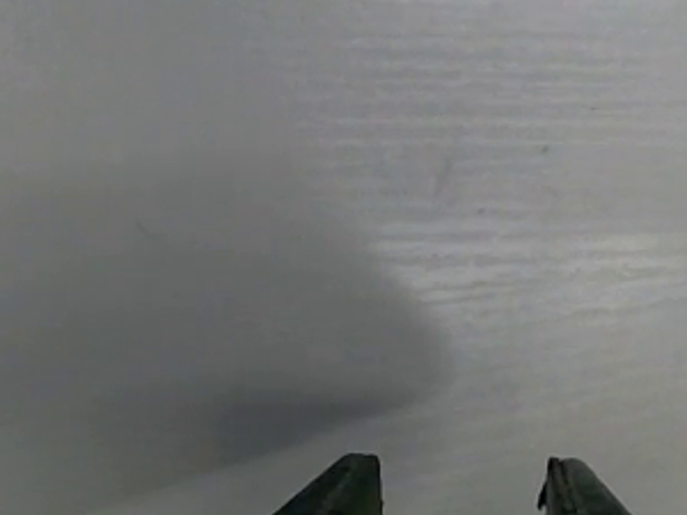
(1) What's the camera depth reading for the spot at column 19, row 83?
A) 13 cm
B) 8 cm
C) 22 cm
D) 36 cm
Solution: A
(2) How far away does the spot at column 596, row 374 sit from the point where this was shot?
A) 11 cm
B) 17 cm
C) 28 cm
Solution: B
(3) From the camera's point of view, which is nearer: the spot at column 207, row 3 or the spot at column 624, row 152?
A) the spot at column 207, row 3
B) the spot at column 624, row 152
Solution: A
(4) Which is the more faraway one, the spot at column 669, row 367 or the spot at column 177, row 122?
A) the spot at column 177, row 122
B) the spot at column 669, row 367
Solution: B
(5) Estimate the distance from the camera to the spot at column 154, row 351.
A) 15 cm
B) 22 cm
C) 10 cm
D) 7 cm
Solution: A
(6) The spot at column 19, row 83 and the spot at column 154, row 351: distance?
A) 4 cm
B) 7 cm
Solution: A
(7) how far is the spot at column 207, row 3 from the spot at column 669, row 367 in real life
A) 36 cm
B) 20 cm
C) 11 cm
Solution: C
